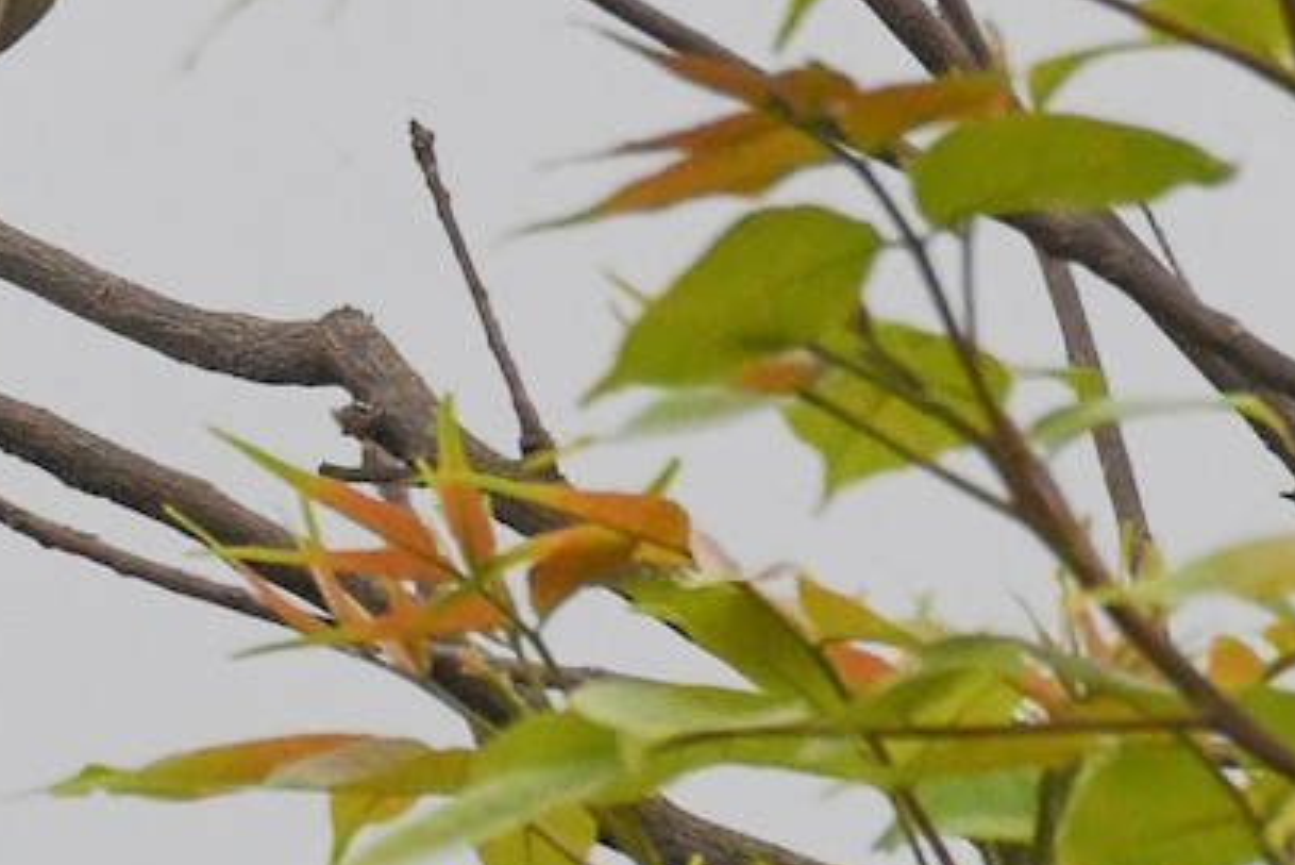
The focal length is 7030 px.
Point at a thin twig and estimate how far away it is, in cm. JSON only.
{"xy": [480, 298], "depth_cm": 147.4}
